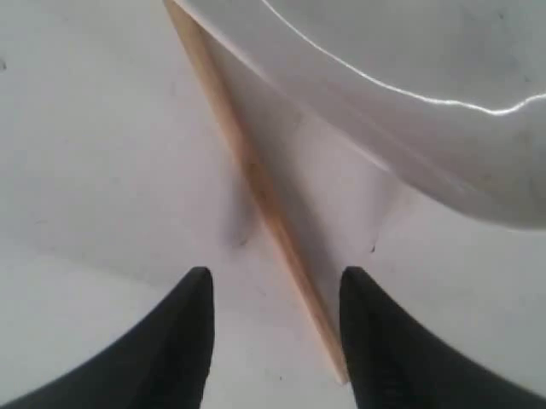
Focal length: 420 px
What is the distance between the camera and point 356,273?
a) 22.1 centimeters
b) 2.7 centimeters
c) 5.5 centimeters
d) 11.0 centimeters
d
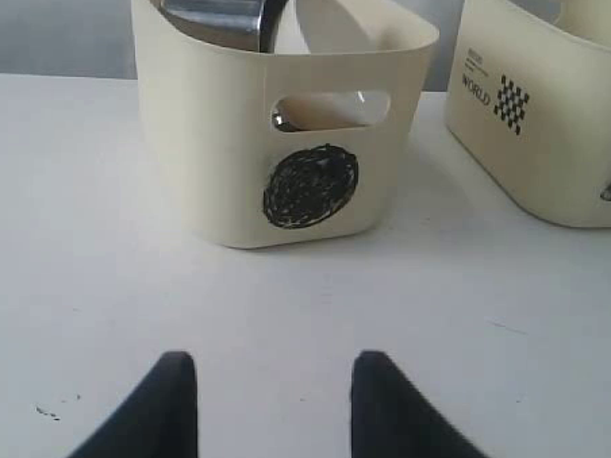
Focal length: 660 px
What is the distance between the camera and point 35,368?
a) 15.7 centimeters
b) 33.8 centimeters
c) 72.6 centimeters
b
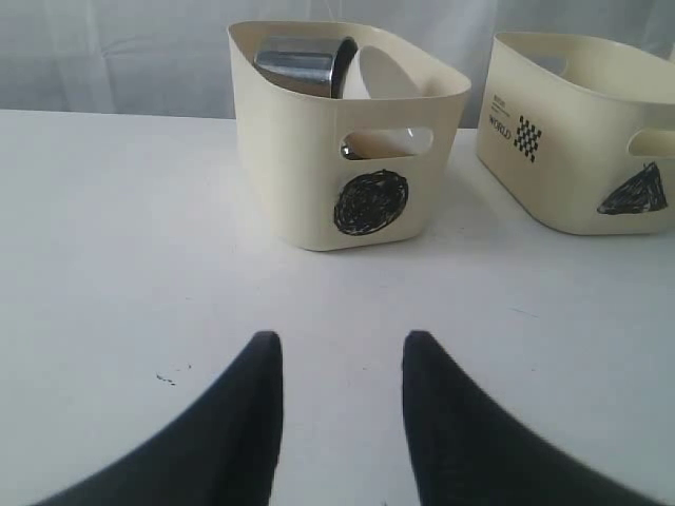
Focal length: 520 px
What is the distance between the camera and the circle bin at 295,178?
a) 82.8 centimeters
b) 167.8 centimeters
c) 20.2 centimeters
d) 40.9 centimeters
d
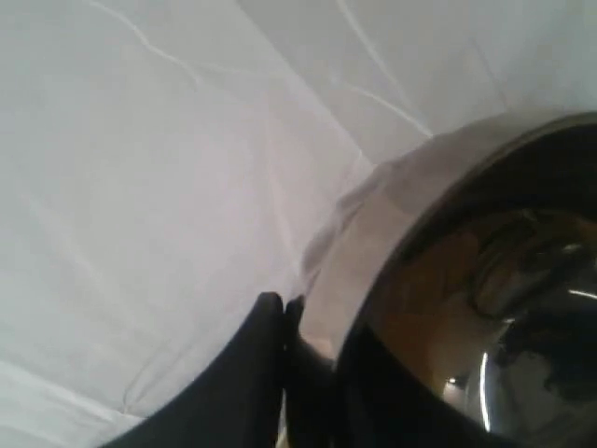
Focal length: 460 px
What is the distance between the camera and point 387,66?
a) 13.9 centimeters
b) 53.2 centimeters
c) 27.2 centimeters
c
